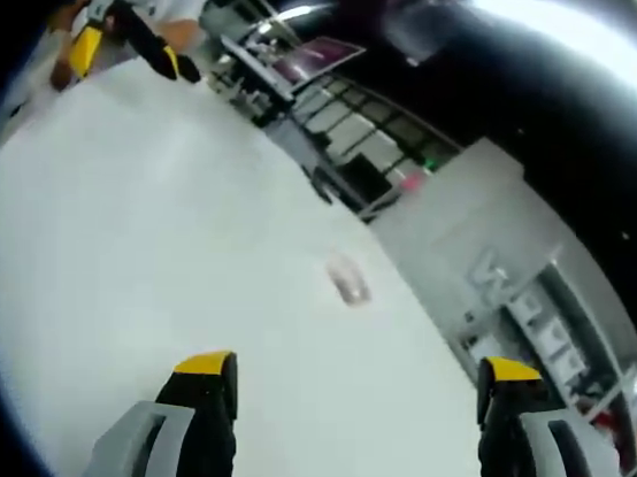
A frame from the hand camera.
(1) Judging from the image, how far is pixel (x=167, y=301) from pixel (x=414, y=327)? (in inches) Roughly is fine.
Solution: about 24 inches
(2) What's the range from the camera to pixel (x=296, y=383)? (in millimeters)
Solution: about 163 millimeters
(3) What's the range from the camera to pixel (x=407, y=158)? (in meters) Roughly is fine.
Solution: about 3.67 meters
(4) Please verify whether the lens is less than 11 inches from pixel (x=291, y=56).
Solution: no
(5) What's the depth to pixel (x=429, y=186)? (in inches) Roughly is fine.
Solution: about 108 inches
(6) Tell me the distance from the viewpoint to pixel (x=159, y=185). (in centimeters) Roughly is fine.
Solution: about 18 centimeters
